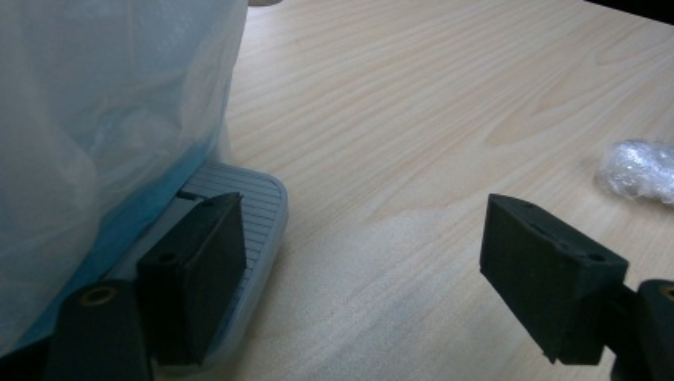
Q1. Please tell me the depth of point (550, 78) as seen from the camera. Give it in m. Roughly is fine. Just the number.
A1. 0.25

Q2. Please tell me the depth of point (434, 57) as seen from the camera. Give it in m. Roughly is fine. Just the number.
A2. 0.26

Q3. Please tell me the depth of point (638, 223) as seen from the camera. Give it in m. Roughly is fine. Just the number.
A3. 0.16

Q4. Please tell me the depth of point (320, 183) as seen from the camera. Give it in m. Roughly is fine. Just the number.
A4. 0.17

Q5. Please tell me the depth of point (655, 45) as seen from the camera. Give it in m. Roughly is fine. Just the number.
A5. 0.29

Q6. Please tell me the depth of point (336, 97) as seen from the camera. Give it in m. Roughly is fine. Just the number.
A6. 0.22

